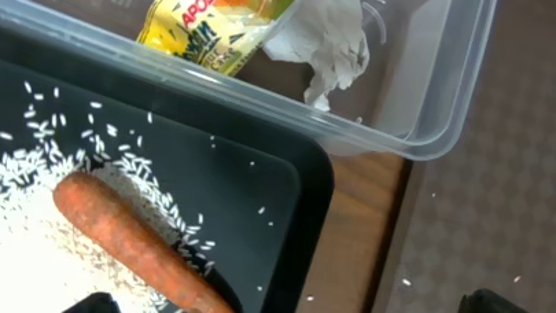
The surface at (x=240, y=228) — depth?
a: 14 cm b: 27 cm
b

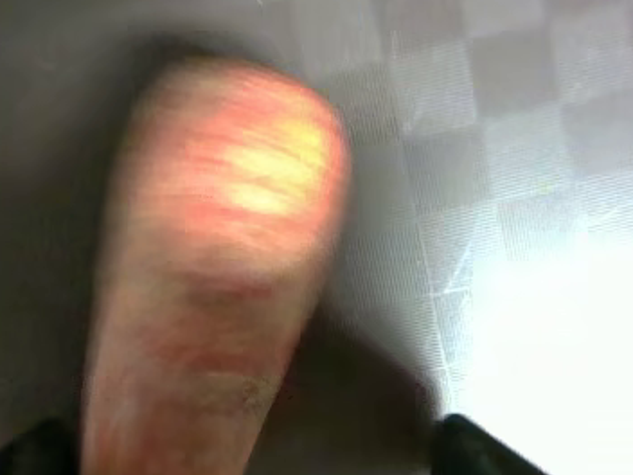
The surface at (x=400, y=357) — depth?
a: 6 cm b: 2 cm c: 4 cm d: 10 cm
d

